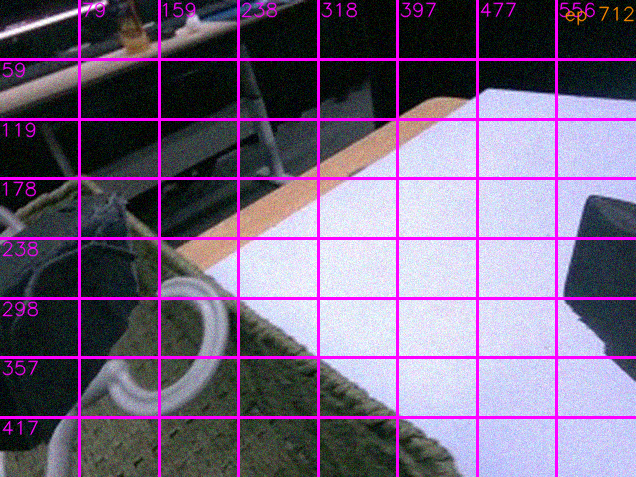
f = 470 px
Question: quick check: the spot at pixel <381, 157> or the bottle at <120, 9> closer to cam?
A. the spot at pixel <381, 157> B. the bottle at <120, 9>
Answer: A

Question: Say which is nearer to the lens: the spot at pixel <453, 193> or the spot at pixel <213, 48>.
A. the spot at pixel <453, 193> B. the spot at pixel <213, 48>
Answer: A

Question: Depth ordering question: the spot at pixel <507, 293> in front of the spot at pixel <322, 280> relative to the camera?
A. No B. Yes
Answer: B

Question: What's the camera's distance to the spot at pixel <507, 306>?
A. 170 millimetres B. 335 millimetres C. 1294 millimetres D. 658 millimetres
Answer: B

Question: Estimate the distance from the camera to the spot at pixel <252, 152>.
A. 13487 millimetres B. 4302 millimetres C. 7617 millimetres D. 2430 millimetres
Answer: D

